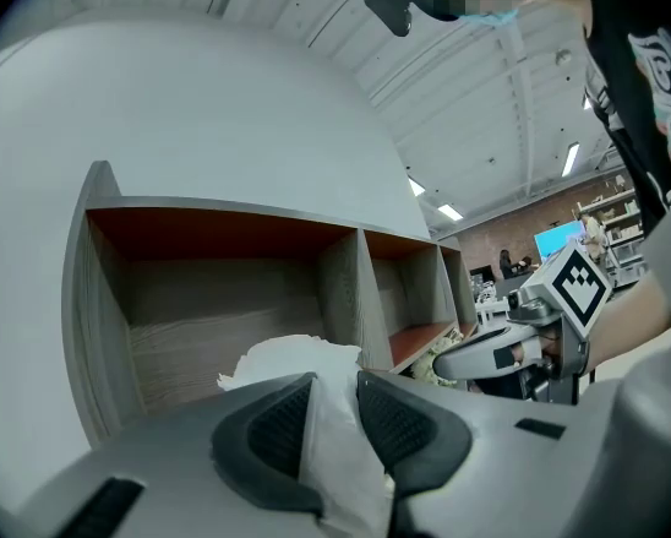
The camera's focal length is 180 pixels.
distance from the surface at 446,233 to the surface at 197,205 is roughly 4.998 meters
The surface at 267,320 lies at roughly 0.269 meters from the camera.
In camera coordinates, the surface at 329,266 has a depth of 0.310 meters.
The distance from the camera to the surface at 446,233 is 4.157 meters.
